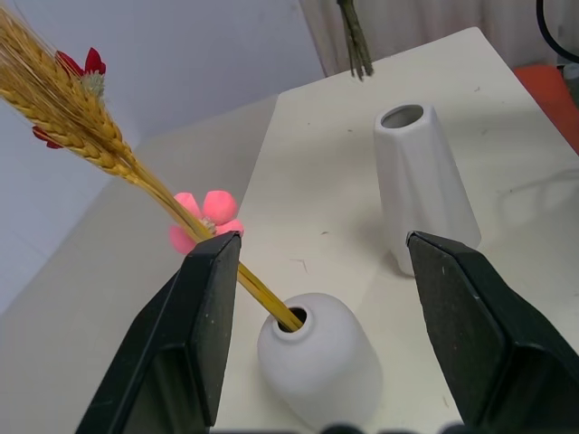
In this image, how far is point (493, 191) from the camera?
1.189ft

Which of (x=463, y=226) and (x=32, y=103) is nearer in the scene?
(x=32, y=103)

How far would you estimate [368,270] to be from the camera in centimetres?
35.6

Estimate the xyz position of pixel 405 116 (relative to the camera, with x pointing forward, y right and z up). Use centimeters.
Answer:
(26.6, 8.6, 7.8)

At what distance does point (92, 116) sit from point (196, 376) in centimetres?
15.0

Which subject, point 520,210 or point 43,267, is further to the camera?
point 43,267

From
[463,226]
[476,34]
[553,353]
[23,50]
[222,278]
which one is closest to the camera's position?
[553,353]

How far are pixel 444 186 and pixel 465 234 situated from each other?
0.057 m

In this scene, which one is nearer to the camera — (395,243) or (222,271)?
(222,271)

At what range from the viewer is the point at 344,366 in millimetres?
223

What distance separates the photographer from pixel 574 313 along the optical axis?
0.838 feet

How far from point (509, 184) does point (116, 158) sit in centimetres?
36.1

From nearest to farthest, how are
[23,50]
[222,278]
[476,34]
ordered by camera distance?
[222,278]
[23,50]
[476,34]

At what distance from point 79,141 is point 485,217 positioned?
34.2 cm

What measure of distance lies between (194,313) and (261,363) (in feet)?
0.586

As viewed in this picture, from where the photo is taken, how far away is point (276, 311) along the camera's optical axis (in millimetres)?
215

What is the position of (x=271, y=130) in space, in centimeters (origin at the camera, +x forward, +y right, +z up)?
(68.8, -3.6, 17.3)

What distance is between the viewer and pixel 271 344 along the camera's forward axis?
0.222m

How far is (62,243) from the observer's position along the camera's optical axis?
0.706 m

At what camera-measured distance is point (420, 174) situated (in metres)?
0.262

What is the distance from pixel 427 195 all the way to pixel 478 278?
0.213m

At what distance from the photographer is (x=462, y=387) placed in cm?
7.5

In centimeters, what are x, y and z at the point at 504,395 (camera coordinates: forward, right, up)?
(6.5, 4.0, -3.3)
